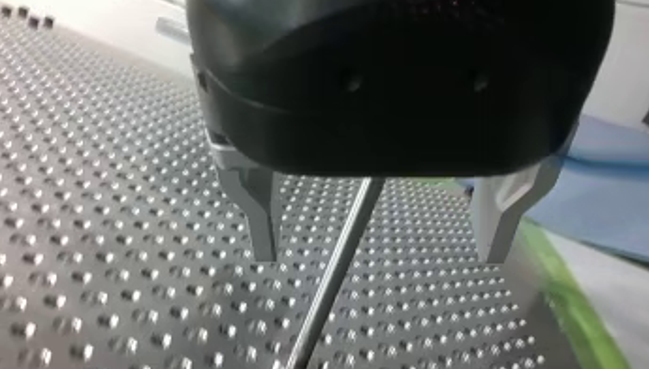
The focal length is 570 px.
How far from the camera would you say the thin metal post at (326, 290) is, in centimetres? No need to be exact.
About 20 cm.
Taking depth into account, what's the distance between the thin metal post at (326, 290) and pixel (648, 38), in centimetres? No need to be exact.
About 128 cm.
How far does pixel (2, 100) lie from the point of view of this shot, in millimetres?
About 374 mm.
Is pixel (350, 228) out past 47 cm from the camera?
No.
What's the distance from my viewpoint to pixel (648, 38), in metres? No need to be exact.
About 1.23 m.
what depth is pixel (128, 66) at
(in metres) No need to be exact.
About 0.59 m.
